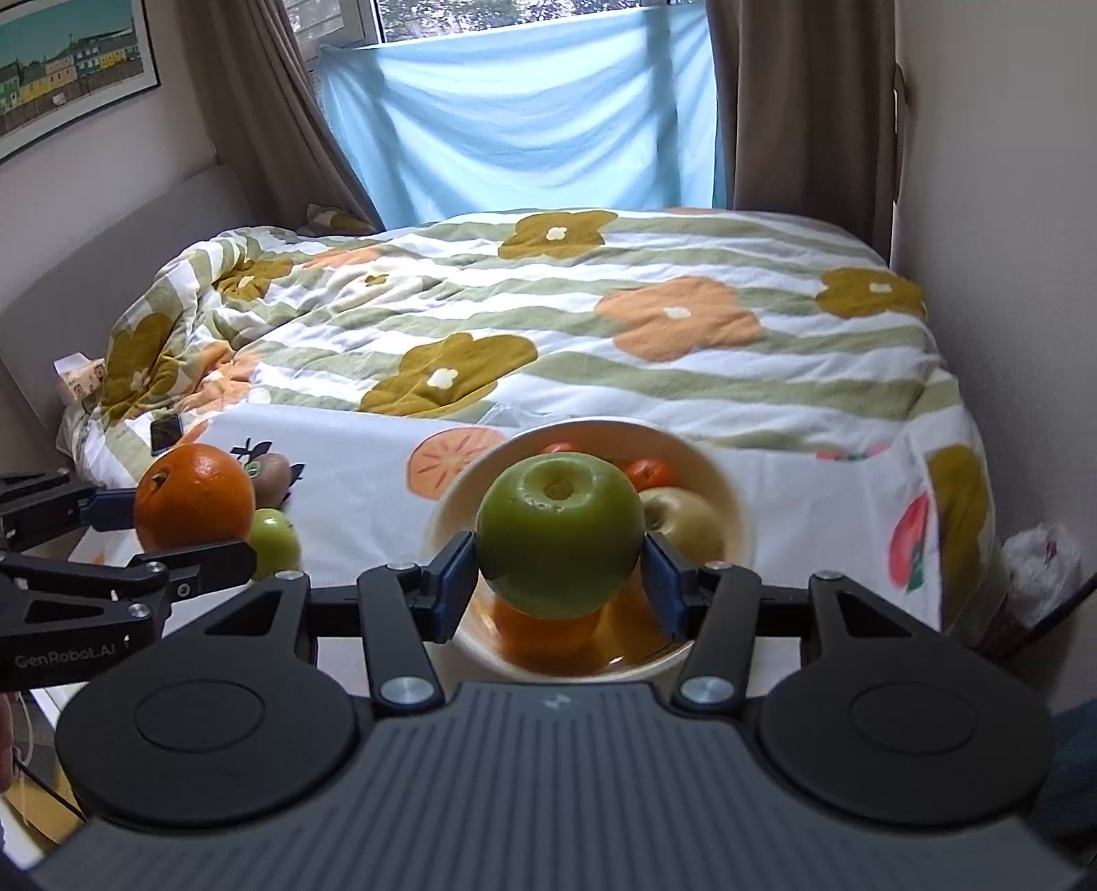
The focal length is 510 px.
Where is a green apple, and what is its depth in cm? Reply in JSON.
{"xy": [561, 518], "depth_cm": 12.2}
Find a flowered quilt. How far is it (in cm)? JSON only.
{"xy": [714, 326], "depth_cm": 81.6}
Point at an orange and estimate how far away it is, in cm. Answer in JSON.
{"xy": [196, 496], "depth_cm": 15.4}
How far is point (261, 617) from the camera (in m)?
0.078
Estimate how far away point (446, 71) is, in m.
1.305
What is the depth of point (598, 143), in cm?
139.4
